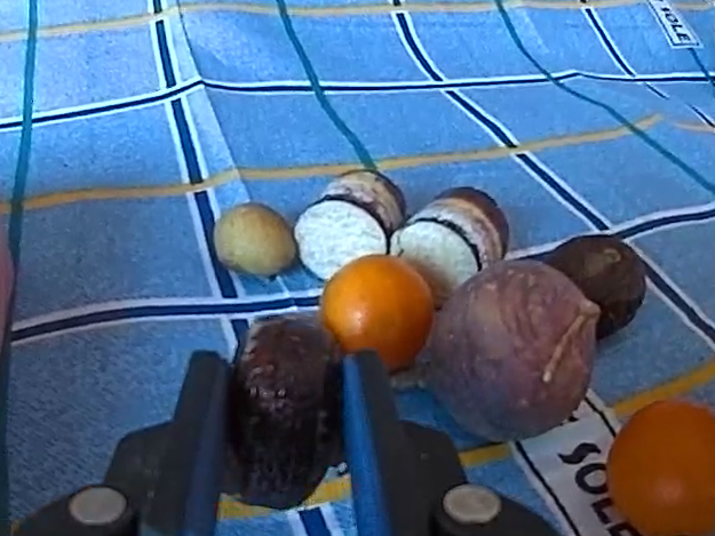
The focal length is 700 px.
With x increasing rightward in the image, would sorting the list [the purple round fruit at [513, 349], the yellowish fruit at [255, 240]] by ascending x leave it unchanged?
A) no B) yes
A
From the viewpoint of someone standing in front of the camera but facing toward the lens, on which side, left or right, does the purple round fruit at [513, 349] sit relative to the yellowish fruit at [255, 240]?
A) left B) right
A
Making a collage where they overlap and the real depth order is kept, which of the yellowish fruit at [255, 240] or the dark wrinkled fruit at [280, 409] goes behind?
A) the dark wrinkled fruit B) the yellowish fruit
B
